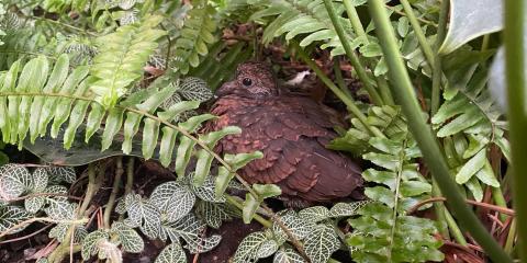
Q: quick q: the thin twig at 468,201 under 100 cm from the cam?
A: yes
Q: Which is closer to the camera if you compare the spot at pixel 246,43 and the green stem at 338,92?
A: green stem at 338,92
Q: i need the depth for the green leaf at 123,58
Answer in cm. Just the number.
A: 77.5
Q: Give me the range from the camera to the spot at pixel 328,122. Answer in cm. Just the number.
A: 85.0
